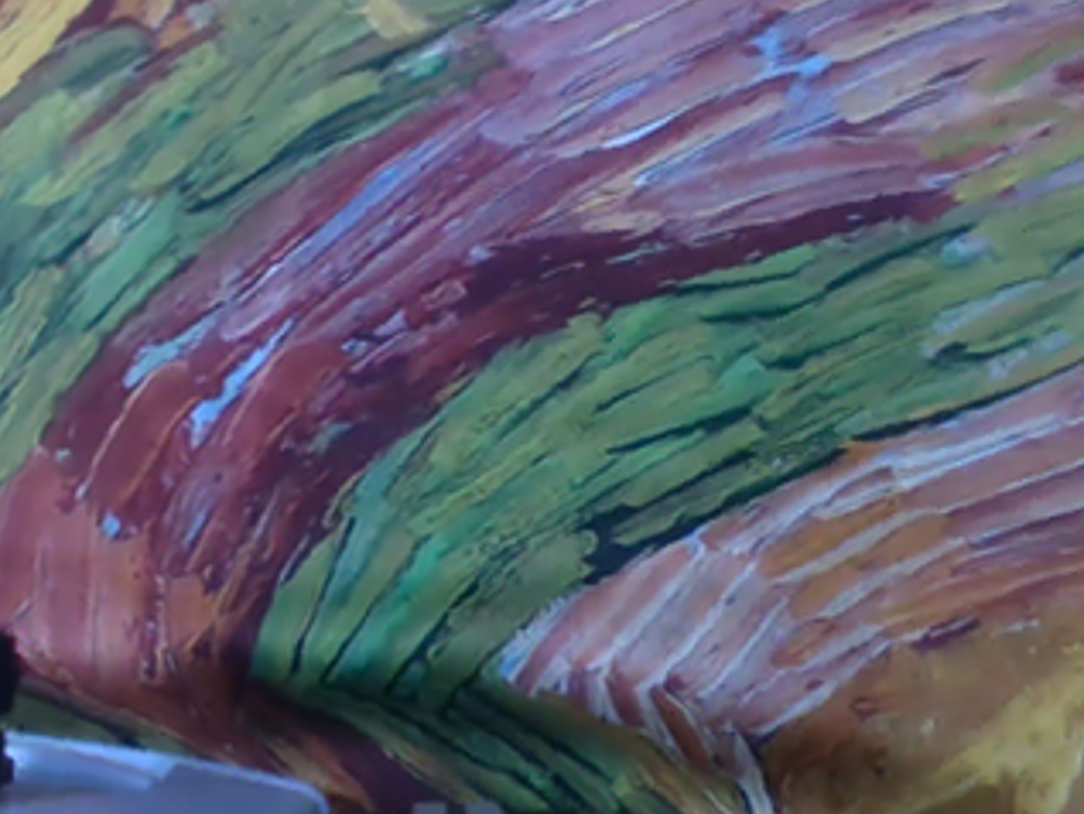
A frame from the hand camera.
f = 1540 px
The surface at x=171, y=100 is 0.0 centimetres above the work surface.
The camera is 42.8 centimetres above the work surface.
